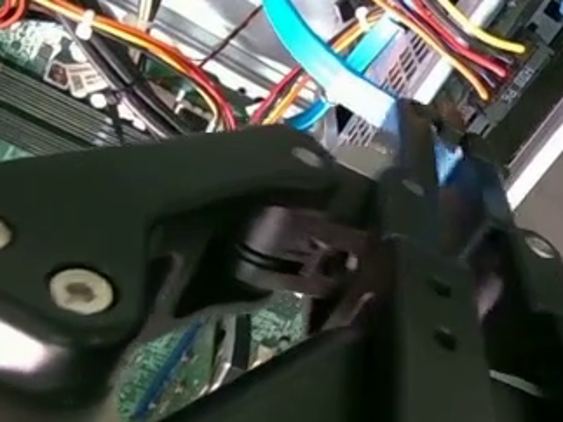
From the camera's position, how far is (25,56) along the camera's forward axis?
0.327 metres

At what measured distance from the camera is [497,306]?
0.368ft

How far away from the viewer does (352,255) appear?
115mm

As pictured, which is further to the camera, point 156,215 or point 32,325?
point 156,215

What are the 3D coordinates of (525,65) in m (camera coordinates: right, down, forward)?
(0.062, -0.037, 0.167)

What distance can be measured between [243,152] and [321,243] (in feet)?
0.065

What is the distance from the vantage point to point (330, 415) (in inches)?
3.02

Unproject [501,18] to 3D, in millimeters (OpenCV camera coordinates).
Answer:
(61, -54, 184)

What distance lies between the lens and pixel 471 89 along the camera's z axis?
0.595 feet

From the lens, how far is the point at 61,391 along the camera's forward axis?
0.072 meters

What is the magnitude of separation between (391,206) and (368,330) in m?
0.027

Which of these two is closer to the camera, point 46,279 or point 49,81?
point 46,279

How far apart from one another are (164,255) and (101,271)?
0.019m

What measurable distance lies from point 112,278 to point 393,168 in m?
0.062

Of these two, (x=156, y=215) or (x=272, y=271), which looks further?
(x=272, y=271)

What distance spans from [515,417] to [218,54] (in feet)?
0.918

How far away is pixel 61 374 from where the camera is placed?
70 mm

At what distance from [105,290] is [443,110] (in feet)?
0.446

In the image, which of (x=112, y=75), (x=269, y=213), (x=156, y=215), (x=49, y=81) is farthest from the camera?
(x=49, y=81)

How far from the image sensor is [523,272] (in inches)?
4.34

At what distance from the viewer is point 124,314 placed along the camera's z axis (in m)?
0.072

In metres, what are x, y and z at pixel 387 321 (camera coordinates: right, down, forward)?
(0.013, 0.014, 0.086)

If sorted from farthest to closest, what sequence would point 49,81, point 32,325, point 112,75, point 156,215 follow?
point 49,81 > point 112,75 > point 156,215 > point 32,325
